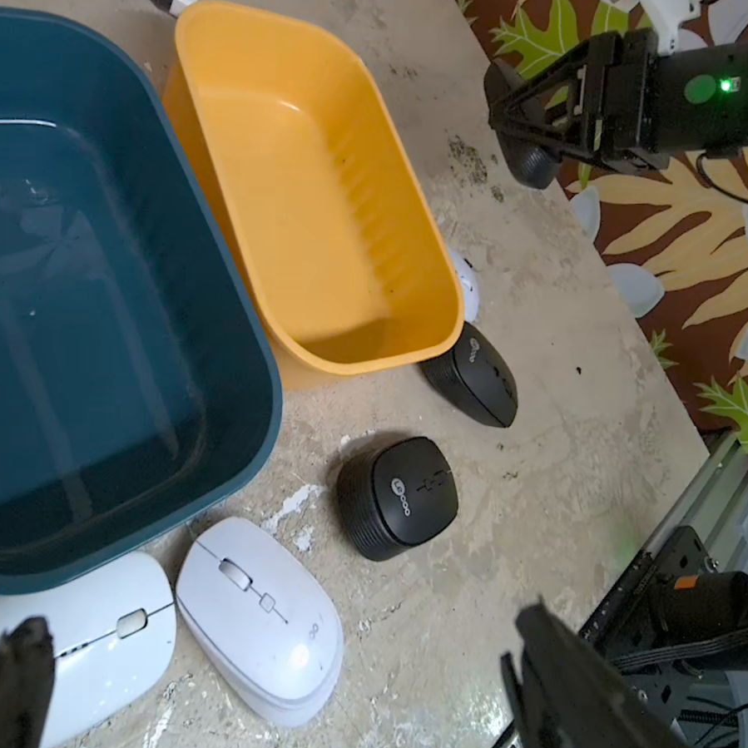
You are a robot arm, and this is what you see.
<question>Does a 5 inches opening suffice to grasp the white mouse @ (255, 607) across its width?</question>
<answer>yes</answer>
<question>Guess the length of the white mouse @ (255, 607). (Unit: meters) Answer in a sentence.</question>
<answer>The longest side of the white mouse @ (255, 607) is approximately 0.094 meters.</answer>
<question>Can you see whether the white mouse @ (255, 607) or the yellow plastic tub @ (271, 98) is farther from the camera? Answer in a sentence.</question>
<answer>Between the yellow plastic tub @ (271, 98) and the white mouse @ (255, 607), the one that lies farther from the camera is the yellow plastic tub.</answer>
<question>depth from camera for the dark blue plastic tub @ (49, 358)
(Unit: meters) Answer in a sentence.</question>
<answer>The distance between the lens and the dark blue plastic tub @ (49, 358) is 0.282 meters.</answer>
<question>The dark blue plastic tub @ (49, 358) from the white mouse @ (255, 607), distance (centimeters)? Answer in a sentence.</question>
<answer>The 3D distance between the dark blue plastic tub @ (49, 358) and the white mouse @ (255, 607) comes to 15.3 centimeters.</answer>
